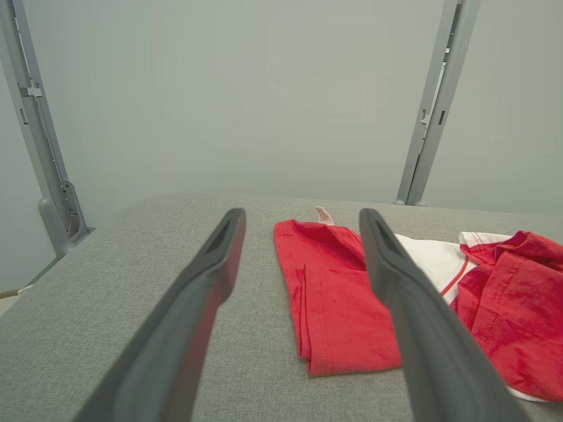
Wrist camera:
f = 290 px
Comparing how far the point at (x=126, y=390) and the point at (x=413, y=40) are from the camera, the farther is the point at (x=413, y=40).
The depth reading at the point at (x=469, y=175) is 784 millimeters.
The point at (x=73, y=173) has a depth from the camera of 845 millimeters.
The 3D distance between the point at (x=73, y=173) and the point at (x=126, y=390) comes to 995 millimeters.
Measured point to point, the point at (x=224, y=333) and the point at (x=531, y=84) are 884 millimeters apart.
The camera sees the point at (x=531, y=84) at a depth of 660 millimeters.
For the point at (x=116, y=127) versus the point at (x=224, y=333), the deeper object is the point at (x=116, y=127).
